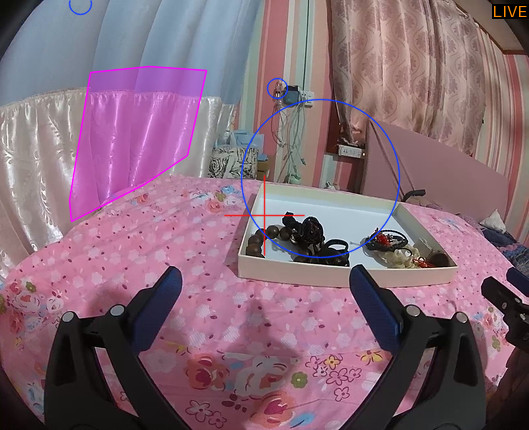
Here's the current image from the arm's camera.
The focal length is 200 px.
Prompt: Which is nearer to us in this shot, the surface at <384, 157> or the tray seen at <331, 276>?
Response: the tray seen at <331, 276>

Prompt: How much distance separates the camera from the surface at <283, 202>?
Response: 41.4 centimetres

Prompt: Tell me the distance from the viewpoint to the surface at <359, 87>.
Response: 91.8 centimetres

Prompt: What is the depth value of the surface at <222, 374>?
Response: 11.7 centimetres

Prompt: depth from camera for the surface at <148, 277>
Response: 19.3 centimetres

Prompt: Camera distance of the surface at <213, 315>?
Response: 17.1 centimetres

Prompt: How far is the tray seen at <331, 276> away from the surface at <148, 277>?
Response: 20.2 centimetres

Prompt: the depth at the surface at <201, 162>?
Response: 64.6 centimetres

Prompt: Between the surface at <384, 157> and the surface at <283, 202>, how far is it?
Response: 92.6 centimetres

